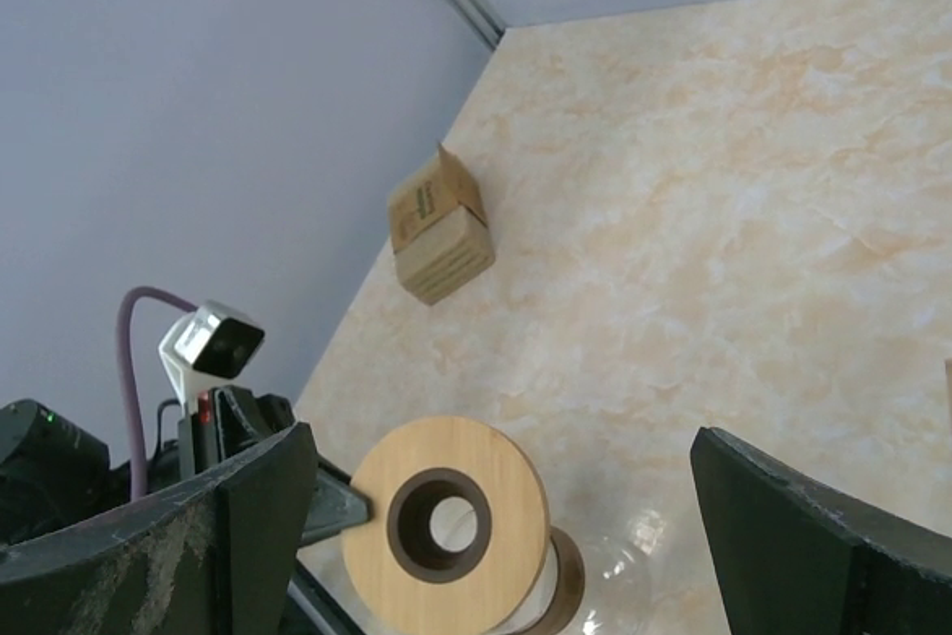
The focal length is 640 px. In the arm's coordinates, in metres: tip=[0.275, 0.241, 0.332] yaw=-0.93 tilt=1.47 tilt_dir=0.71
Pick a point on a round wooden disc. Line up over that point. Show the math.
Round wooden disc: pixel (442, 609)
Going straight down, the gripper lands at: (818, 632)
Gap right in the picture ~ -0.152 m
Gap up in the picture ~ 0.005 m
Picture right, in the arm's axes = (cos(yaw), sin(yaw)) = (cos(-0.93), sin(-0.93)) = (0.598, -0.802)
Picture up, in the arm's axes = (-sin(yaw), cos(yaw)) = (0.802, 0.598)
Move = gap right * picture right + gap up * picture up = -0.152 * (0.598, -0.802) + 0.005 * (0.802, 0.598) = (-0.087, 0.125) m
Goal = tip + move = (0.275, 0.241) + (-0.087, 0.125) = (0.188, 0.366) m
Length of the move = sqrt((-0.087)**2 + 0.125**2) = 0.152 m
Lined up before the move (within 0.02 m)? 0.152 >= 0.02, so no
